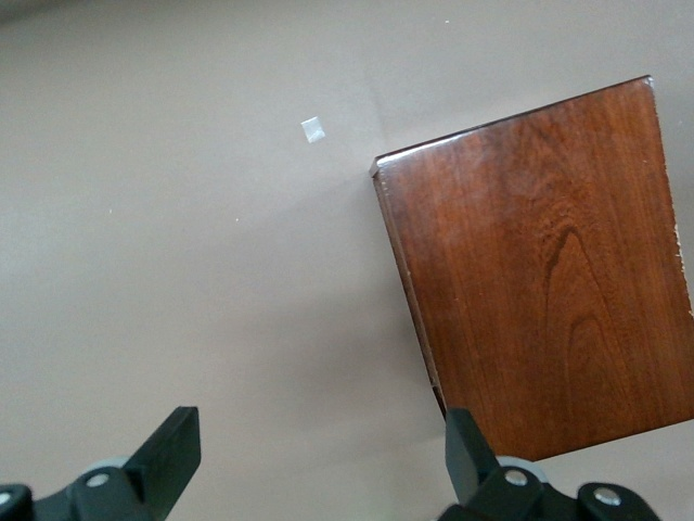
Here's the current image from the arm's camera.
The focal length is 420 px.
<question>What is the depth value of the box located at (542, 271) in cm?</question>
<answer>40.0 cm</answer>
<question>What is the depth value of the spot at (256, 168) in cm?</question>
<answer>59.0 cm</answer>
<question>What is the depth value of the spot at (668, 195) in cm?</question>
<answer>38.9 cm</answer>
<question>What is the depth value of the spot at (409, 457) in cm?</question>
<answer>65.6 cm</answer>
